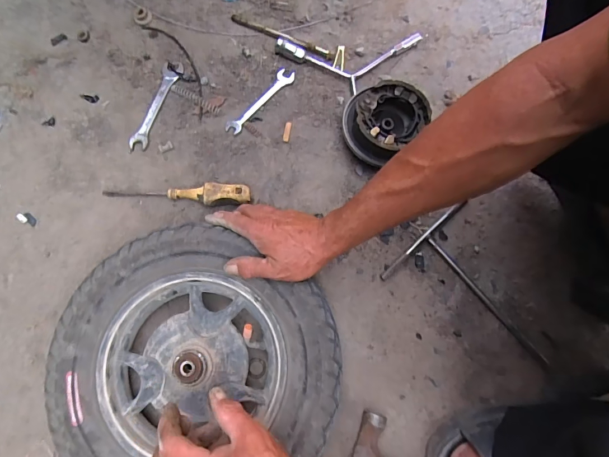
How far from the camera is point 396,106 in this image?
1.785 ft

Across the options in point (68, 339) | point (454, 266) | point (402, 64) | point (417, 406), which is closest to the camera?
point (68, 339)

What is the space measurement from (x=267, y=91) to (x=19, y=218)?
42.2cm

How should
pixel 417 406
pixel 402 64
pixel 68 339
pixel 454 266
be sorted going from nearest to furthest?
pixel 68 339 < pixel 417 406 < pixel 454 266 < pixel 402 64

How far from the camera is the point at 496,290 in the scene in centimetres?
54.5

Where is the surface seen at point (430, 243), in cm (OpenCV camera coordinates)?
(17.8, 2.1, 53.9)

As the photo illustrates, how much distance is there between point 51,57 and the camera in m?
0.578

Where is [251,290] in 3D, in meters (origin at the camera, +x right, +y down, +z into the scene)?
(-0.065, 0.076, 0.440)

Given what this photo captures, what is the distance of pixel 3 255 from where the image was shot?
1.636 feet

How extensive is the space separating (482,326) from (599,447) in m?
0.326

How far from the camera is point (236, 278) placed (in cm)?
43.9

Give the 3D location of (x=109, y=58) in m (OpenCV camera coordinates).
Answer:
(-0.323, -0.282, 0.582)

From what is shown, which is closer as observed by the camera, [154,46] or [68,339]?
[68,339]

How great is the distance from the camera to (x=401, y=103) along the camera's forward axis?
1.774ft

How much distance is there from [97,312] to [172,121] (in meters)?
0.312

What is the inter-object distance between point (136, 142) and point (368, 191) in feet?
1.217

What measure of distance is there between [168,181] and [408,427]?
1.552 ft

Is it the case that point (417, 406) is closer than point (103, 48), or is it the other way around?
point (417, 406)

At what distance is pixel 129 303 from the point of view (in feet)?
1.393

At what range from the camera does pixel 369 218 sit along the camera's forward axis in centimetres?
38.7

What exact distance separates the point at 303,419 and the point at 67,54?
0.661 m

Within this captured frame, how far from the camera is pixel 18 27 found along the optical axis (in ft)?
1.935

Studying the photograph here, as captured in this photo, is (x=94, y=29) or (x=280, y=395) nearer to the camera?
(x=280, y=395)
